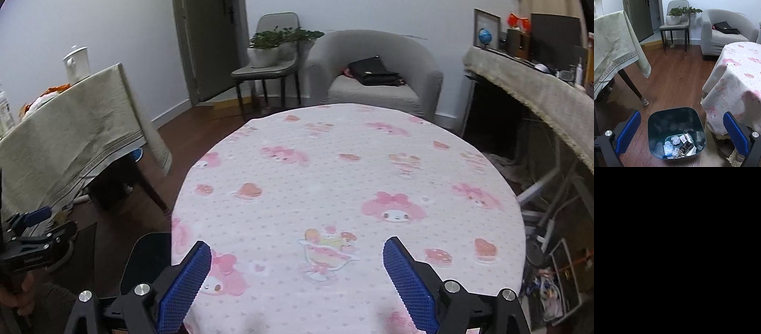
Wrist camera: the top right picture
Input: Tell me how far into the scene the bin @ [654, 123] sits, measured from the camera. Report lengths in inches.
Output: Somewhere near 18.8 inches.
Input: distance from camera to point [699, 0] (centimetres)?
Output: 123.6 centimetres.
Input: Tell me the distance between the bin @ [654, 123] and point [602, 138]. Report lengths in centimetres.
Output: Just about 44.9 centimetres.
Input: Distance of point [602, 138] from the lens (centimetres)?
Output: Point [602, 138] sits about 5.7 centimetres away.
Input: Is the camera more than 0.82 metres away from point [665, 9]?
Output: yes
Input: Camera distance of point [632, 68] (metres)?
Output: About 1.341 metres from the camera.
